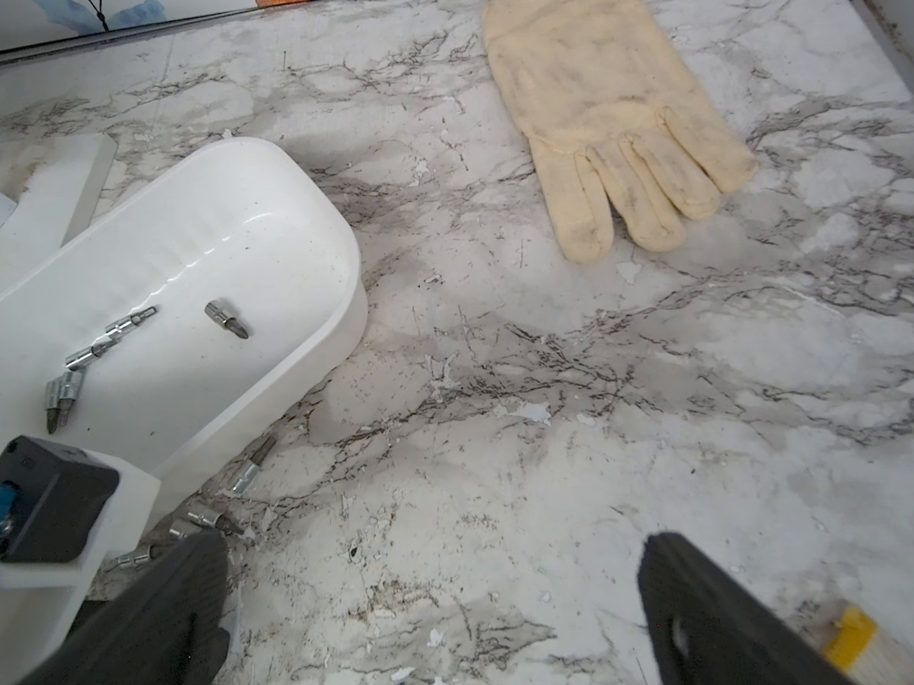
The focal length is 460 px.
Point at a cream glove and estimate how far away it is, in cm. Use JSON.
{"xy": [625, 130], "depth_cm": 32.7}
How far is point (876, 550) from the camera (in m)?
0.221
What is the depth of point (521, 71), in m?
0.361
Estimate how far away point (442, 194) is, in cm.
34.3
